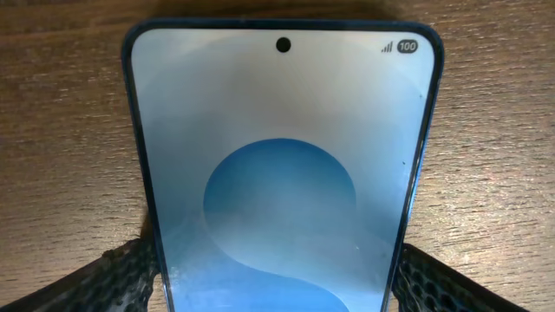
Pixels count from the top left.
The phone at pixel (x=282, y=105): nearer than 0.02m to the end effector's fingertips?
No

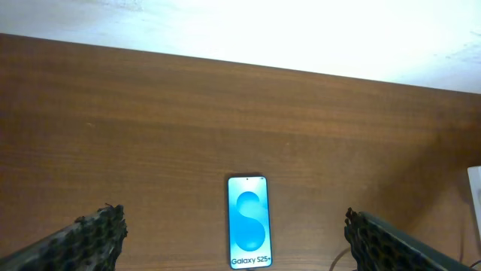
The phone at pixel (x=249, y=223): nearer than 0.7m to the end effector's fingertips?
Yes

